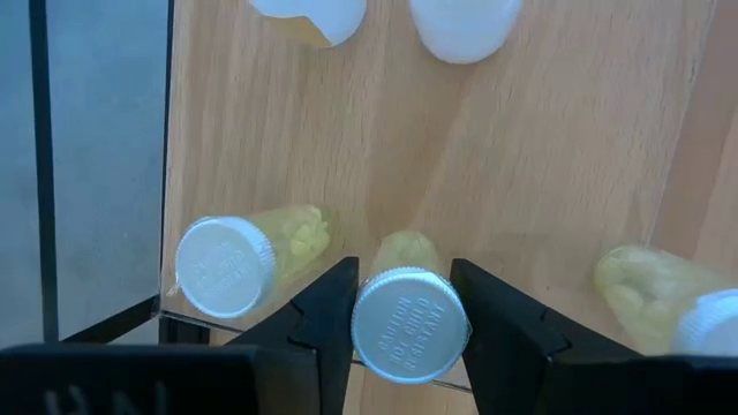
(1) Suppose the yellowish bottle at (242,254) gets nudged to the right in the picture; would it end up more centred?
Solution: yes
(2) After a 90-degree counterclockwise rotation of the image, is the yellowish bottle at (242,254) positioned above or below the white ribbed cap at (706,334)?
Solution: below
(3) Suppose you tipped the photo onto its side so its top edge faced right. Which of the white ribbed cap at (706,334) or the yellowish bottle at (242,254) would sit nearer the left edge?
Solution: the white ribbed cap
